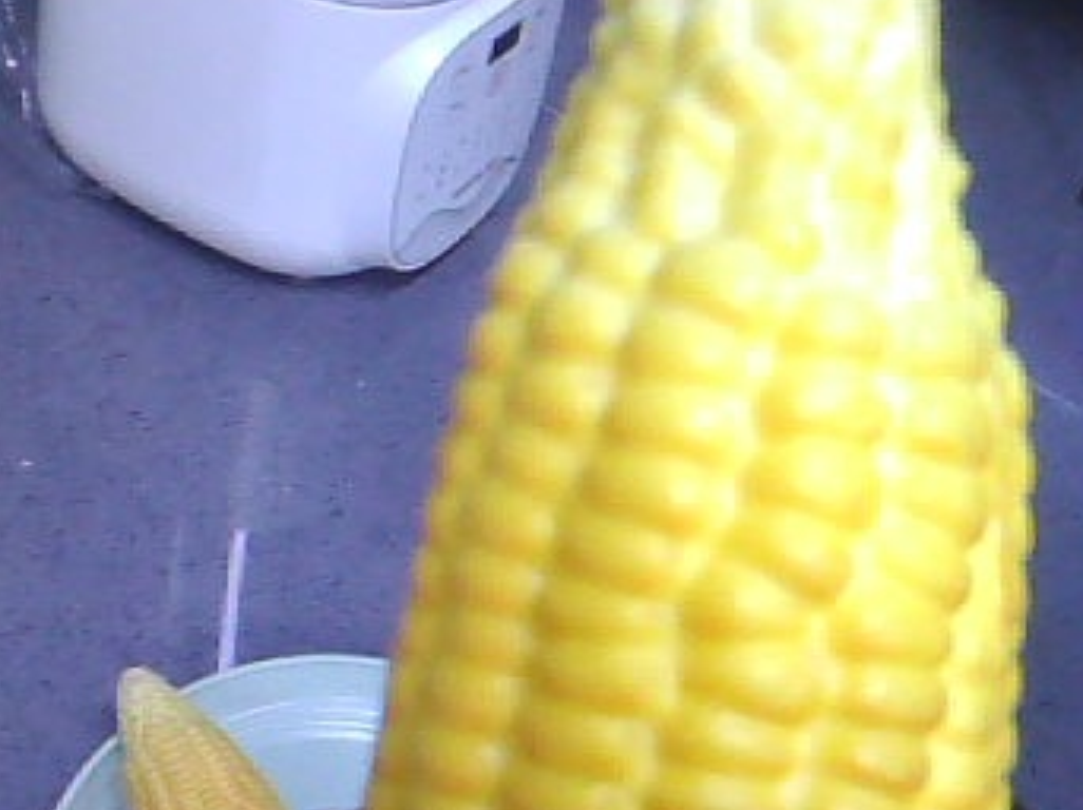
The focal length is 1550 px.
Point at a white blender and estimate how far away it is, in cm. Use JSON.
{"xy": [299, 17], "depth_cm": 64.0}
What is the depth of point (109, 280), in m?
0.726
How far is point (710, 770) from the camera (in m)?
0.086
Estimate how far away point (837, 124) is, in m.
0.090
